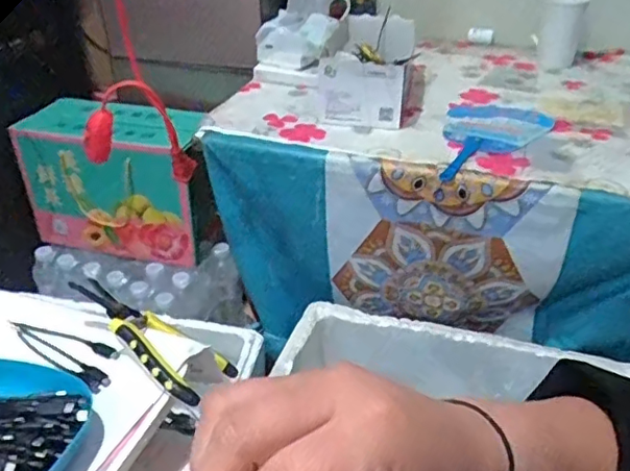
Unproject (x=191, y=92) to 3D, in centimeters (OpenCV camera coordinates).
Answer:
(-21.5, -24.9, 106.1)

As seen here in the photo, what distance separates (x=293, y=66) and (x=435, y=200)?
0.355 metres

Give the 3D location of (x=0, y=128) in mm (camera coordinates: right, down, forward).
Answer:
(-542, -184, 1056)

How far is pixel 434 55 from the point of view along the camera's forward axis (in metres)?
1.059

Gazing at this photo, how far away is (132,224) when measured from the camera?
1.055 m

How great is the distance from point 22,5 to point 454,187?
2.591 feet

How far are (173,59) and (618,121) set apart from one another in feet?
2.308

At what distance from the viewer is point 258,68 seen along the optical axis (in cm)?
99.5

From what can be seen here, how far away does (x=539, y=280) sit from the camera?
2.637ft

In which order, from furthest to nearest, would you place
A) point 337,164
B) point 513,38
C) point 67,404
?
point 513,38 → point 337,164 → point 67,404

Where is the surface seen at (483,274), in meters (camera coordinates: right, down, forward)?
(0.229, 0.053, 0.825)

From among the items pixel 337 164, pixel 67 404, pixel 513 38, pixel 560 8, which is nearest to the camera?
pixel 67 404

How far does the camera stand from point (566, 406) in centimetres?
31.5

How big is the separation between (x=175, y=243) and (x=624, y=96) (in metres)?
0.770

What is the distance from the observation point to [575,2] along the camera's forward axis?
979mm

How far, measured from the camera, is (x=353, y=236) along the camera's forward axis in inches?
33.27

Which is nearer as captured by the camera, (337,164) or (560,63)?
(337,164)

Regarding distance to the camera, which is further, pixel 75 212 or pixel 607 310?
pixel 75 212

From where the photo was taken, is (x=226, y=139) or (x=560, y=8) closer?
(x=226, y=139)

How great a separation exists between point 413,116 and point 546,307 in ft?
1.090

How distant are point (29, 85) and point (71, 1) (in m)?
0.165

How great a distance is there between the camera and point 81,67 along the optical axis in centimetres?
112.4

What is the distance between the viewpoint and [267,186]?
32.92 inches
